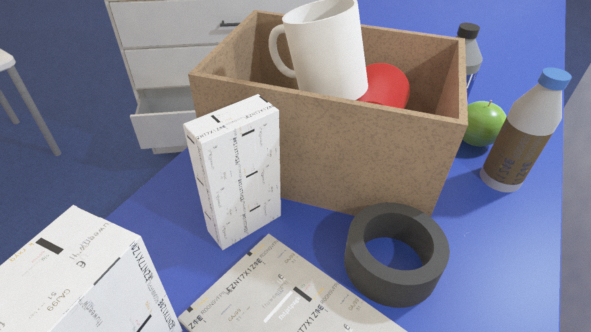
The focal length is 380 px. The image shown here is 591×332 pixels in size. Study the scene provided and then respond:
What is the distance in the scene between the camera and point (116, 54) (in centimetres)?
237.9

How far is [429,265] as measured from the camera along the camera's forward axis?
0.391m

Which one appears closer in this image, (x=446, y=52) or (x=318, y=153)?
(x=318, y=153)

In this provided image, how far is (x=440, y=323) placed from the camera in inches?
15.56

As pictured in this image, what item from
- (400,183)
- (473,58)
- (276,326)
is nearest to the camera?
(276,326)

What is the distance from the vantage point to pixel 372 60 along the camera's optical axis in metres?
0.554

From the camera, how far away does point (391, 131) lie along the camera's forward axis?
395 millimetres

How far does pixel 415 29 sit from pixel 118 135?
1.438 meters

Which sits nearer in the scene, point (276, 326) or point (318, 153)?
point (276, 326)

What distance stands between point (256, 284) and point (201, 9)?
1136mm

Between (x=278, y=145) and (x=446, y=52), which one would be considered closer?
(x=278, y=145)

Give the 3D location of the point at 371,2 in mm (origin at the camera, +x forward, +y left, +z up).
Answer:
(1053, -212, 453)

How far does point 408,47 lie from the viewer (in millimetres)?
525

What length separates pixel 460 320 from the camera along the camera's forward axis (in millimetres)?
398

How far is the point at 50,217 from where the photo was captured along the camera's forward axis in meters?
1.433

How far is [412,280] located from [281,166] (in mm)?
203

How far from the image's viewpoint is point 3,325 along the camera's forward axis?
226mm

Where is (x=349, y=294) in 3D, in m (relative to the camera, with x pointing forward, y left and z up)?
(0.408, -0.058, -0.138)

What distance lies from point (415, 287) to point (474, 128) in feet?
0.981

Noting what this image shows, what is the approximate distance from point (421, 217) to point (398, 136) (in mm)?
106

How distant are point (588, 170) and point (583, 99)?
1.232 feet

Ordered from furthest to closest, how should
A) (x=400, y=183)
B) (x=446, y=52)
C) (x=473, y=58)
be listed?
(x=473, y=58) > (x=446, y=52) > (x=400, y=183)

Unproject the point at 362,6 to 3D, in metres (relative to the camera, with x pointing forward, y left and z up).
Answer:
(1.034, -0.183, 0.436)
